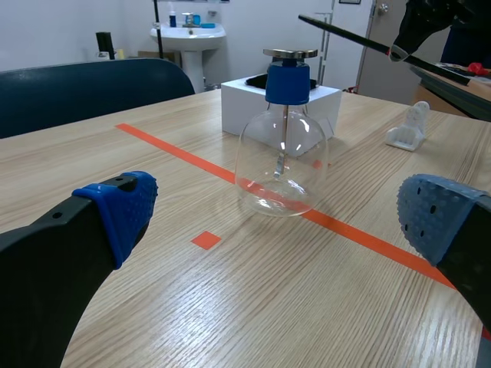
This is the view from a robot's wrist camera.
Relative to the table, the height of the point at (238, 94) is 6.7 cm.
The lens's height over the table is 18.0 cm.
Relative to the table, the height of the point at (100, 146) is 0.0 cm.
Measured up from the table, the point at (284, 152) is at 7.3 cm.
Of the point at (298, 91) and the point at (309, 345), the point at (298, 91) is higher.
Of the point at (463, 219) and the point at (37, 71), the point at (37, 71) is lower.
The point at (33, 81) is 5.7 cm above the table.
